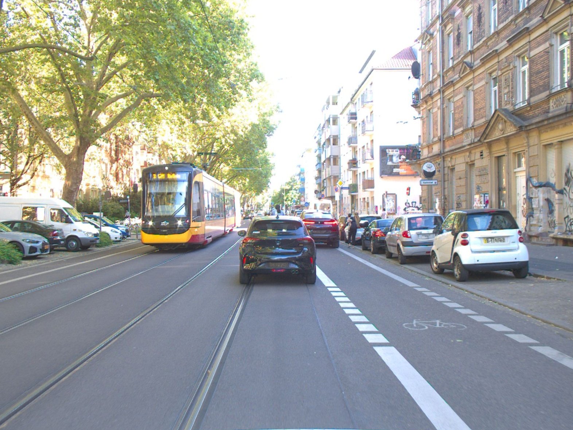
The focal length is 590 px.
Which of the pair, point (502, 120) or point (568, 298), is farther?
point (502, 120)

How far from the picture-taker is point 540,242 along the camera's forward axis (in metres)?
22.1

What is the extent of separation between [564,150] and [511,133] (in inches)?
144

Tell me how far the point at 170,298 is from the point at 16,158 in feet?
153

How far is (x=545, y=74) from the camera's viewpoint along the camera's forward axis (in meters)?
22.1

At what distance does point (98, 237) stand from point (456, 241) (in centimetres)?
2010

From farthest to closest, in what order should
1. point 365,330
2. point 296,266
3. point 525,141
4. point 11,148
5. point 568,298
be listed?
1. point 11,148
2. point 525,141
3. point 296,266
4. point 568,298
5. point 365,330

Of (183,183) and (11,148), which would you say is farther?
(11,148)

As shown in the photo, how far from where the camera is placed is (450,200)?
34.2m

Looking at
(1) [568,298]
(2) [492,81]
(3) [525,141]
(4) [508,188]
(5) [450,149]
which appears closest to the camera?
(1) [568,298]

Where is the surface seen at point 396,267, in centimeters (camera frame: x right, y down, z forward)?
(320, 147, 1721)

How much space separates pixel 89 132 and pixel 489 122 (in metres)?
20.6

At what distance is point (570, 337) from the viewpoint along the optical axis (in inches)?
293

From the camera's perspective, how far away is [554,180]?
22254 mm

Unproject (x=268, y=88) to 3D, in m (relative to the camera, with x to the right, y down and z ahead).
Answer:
(-1.94, -12.77, 62.42)

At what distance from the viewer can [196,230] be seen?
948 inches

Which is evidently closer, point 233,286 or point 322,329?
point 322,329

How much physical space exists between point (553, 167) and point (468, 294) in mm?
13160

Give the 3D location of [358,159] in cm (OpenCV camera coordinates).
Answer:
(831, -612, 6846)

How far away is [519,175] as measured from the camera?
82.4ft

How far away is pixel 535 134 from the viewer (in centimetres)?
2310

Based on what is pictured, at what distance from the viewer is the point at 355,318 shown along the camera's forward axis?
868 centimetres

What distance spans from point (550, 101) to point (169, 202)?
51.8 ft
